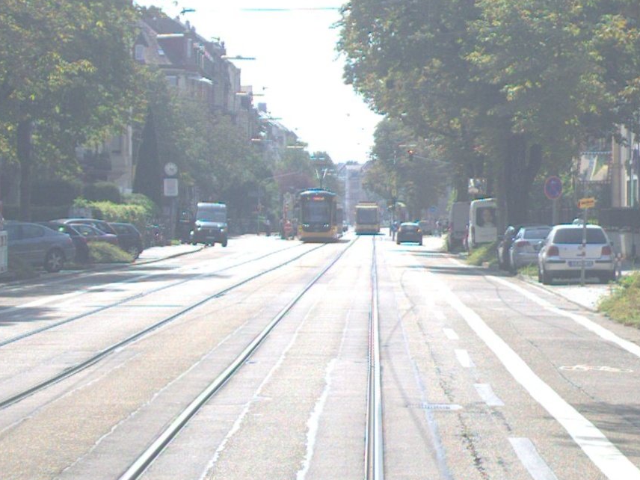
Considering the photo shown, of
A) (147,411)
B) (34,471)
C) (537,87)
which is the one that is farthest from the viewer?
(537,87)

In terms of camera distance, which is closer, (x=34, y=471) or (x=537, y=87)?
(x=34, y=471)

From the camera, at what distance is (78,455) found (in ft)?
54.0

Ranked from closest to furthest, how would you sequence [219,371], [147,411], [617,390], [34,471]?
[34,471] < [147,411] < [617,390] < [219,371]

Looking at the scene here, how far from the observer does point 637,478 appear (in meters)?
15.7

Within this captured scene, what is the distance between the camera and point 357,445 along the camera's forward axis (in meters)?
17.4

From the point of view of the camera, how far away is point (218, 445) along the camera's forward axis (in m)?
17.4

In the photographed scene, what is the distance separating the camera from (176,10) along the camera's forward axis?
7536 cm

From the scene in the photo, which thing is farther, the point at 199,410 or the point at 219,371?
the point at 219,371

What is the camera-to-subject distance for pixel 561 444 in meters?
17.8

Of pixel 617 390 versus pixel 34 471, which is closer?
pixel 34 471

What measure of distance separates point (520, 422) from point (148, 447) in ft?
11.3

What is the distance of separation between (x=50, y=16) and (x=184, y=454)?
4824cm

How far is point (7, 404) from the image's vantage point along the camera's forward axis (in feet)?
68.8

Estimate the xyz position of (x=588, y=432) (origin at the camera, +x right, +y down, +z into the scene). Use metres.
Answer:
(1.98, 1.41, 18.88)

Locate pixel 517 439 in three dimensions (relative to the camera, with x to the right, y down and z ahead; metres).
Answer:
(1.40, 1.40, 18.04)

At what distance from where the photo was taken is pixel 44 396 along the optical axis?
73.3ft

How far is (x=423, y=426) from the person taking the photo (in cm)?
1892

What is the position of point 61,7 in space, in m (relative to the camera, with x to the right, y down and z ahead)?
(-6.22, -5.58, 62.26)

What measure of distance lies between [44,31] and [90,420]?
44584mm

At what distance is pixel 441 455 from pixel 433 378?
324 inches

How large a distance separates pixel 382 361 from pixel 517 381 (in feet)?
10.1

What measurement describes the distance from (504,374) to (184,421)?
7.11m
